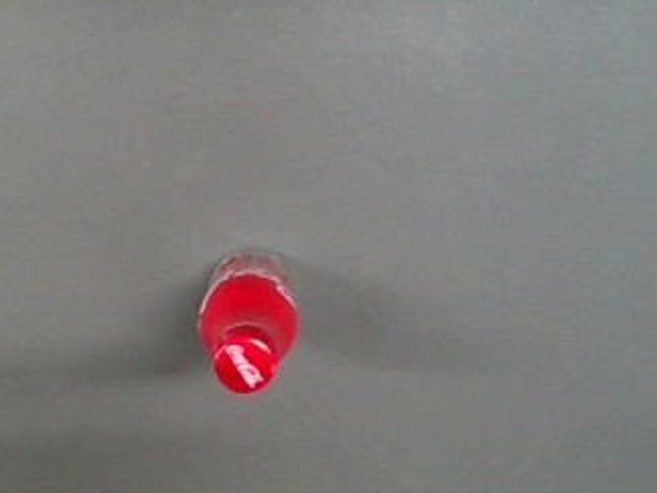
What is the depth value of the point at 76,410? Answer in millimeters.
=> about 509 millimeters
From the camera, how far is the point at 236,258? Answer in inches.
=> about 19.2 inches
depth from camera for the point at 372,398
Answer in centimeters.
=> about 52.8 centimeters
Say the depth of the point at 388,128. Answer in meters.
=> about 0.508 meters
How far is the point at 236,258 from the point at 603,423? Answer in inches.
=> about 10.7 inches
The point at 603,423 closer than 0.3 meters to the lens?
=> no
